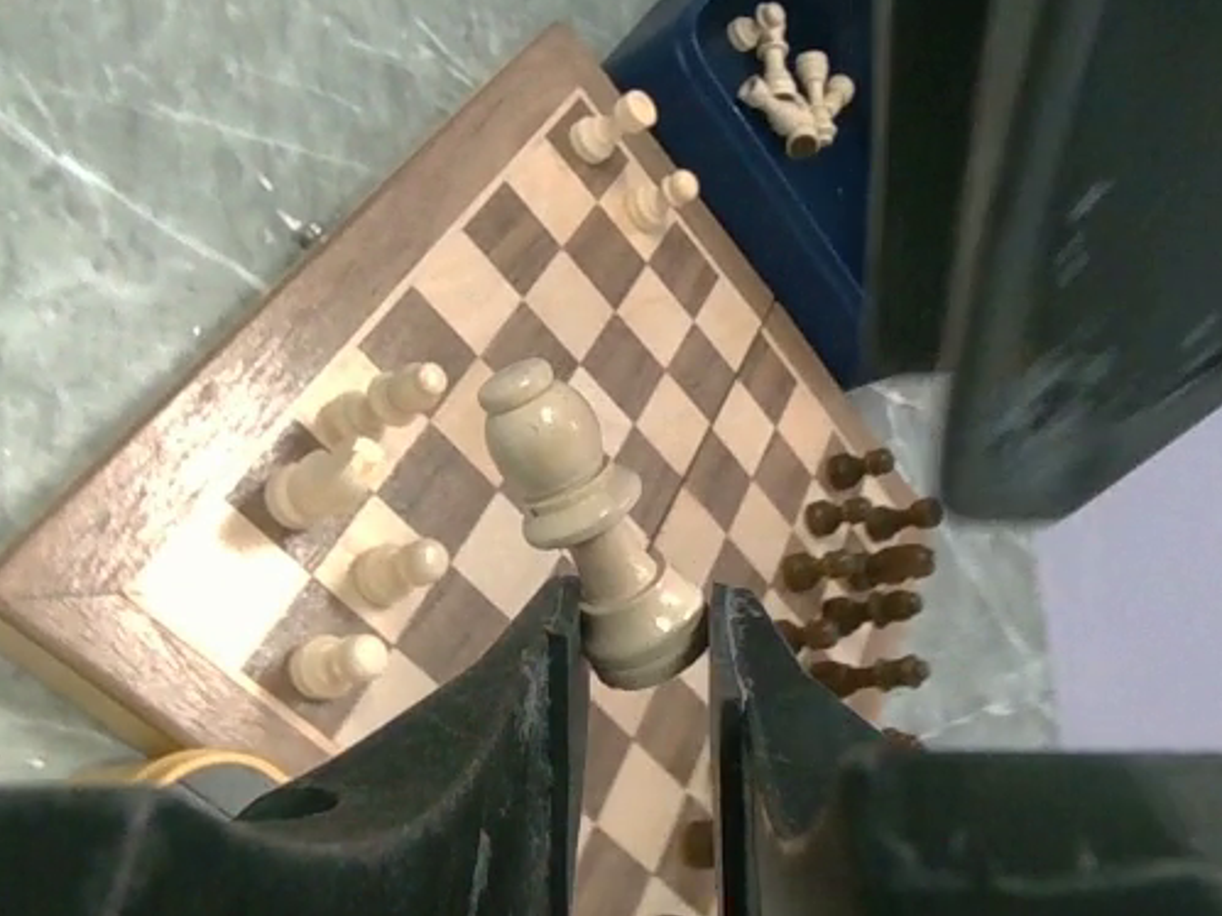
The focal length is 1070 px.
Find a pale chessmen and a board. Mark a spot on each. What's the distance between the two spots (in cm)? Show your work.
Pale chessmen: at (571, 491), depth ≈ 12.4 cm
Board: at (153, 596), depth ≈ 24.5 cm
Gap across the image ≈ 11.4 cm
Depth gap = 24.5 - 12.4 = 12.1 cm
Straight-line distance = √(gap across the image² + depth gap²) = √(11.4² + 12.1²) = 16.6 cm
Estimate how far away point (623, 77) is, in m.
0.42
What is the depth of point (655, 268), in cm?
40.7
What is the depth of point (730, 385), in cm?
42.5
